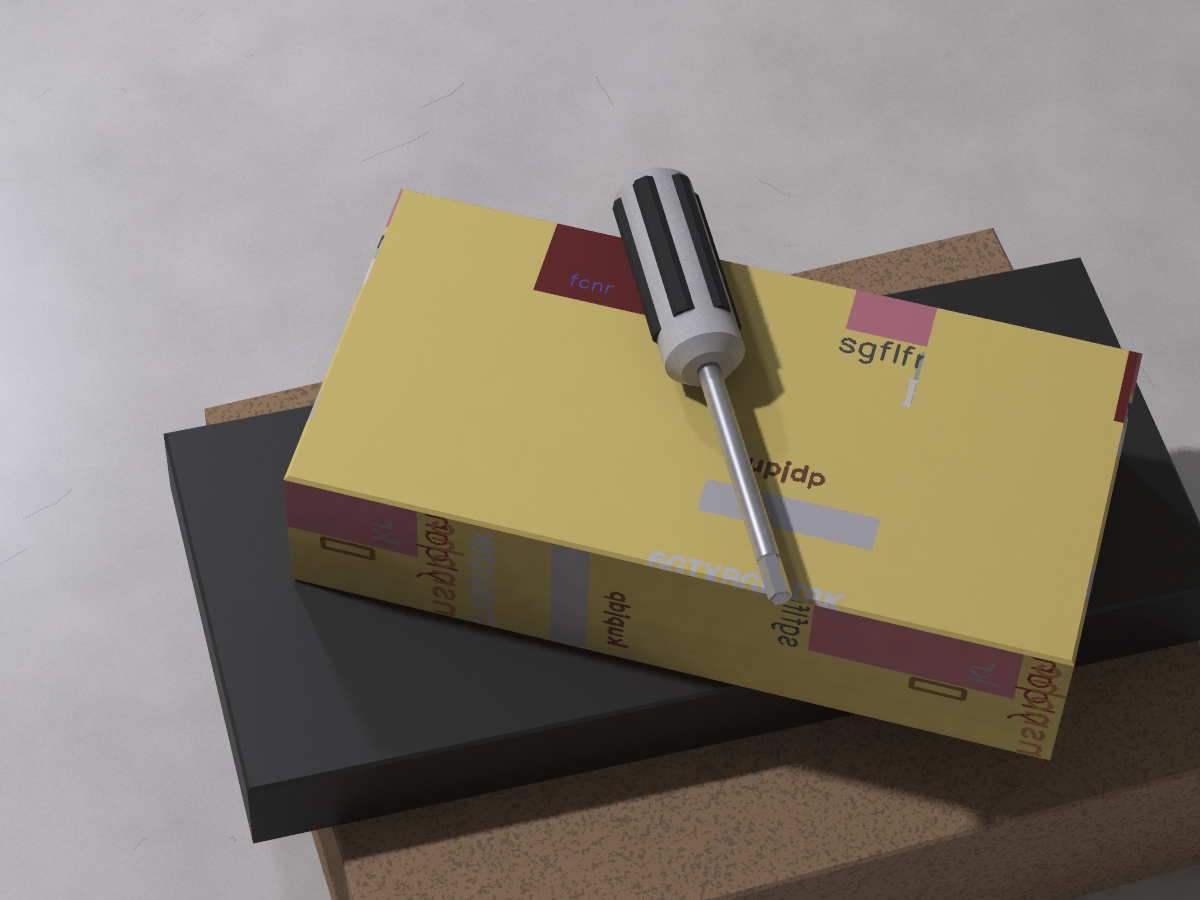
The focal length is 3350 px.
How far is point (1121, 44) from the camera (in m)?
0.947
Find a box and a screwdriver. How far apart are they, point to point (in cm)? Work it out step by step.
Box: pixel (621, 502), depth ≈ 71.3 cm
Screwdriver: pixel (695, 327), depth ≈ 71.9 cm
Difference in the image plane ≈ 4.1 cm
Depth difference = 71.9 - 71.3 = 0.6 cm
Distance = √(difference in the image plane² + depth difference²) = √(4.1² + 0.6²) = 4.1 cm
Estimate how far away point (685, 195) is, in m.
0.741
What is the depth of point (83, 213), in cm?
90.0
